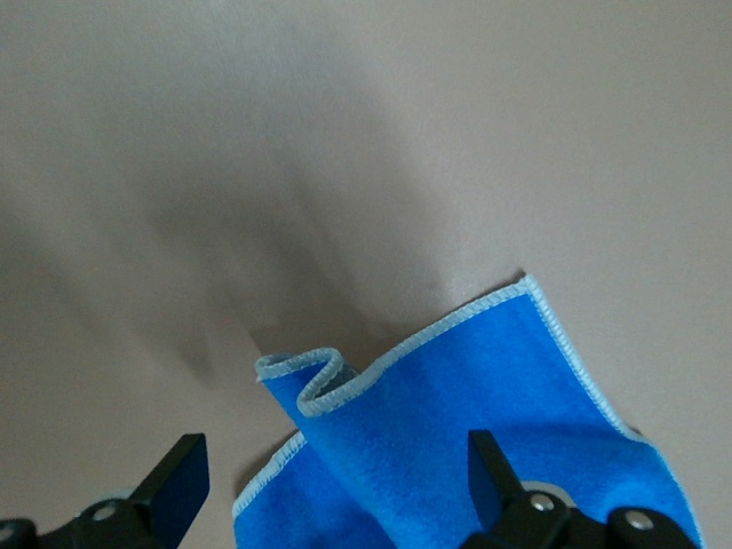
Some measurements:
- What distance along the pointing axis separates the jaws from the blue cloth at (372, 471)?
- 0.6 centimetres
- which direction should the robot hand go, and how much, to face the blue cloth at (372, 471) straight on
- Right 1.2 centimetres, then down 1.7 centimetres
